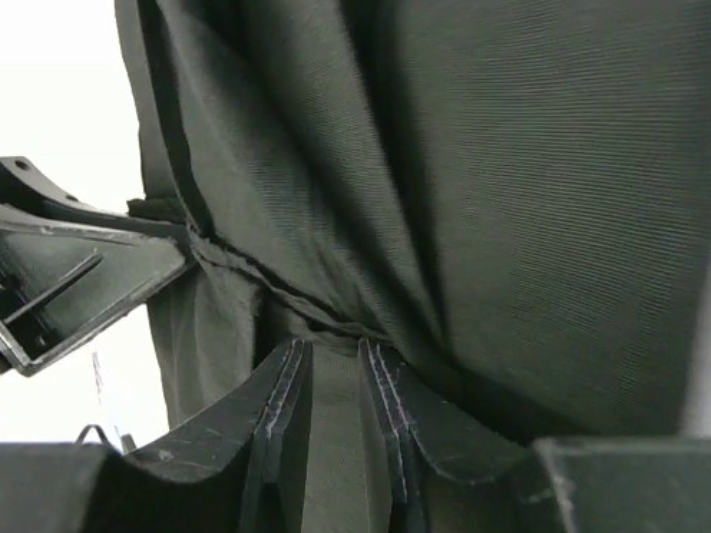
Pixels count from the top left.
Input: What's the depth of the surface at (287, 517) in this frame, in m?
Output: 0.102 m.
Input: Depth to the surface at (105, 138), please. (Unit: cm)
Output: 41.5 cm.
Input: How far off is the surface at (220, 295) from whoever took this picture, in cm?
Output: 18.9 cm.
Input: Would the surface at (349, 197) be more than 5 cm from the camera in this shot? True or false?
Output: True.
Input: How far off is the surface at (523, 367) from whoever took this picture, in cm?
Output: 10.2 cm.
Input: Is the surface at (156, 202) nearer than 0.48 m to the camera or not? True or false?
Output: True.
